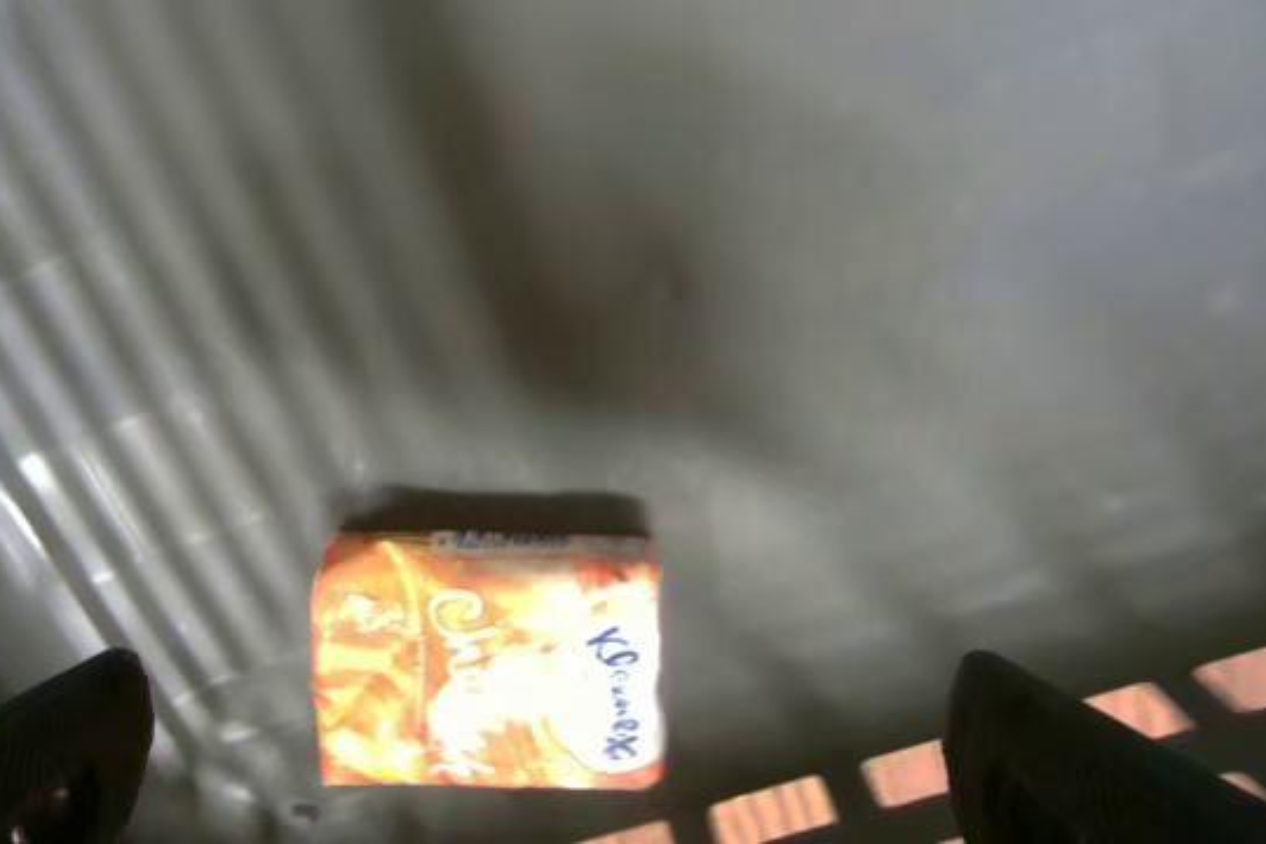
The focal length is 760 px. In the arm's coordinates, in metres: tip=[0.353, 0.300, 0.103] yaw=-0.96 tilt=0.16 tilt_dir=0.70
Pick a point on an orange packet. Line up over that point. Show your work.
Orange packet: at (481, 629)
Where the gripper would land: (535, 467)
Gap right in the image ≈ -0.011 m
Gap up in the image ≈ -0.026 m
Image right, in the arm's axes = (cos(yaw), sin(yaw)) = (cos(-0.96), sin(-0.96)) = (0.574, -0.819)
Image up, in the arm's axes = (-sin(yaw), cos(yaw)) = (0.819, 0.574)
Move = gap right · image right + gap up · image up = -0.011 · (0.574, -0.819) + (-0.026) · (0.819, 0.574) = (-0.028, -0.006) m
Target = tip + move = (0.353, 0.300) + (-0.028, -0.006) = (0.325, 0.294) m
Distance to move = √((-0.028)² + (-0.006)²) = 0.029 m
Lined up to begin with (within 0.02 m)? 0.029 ≥ 0.02, so no
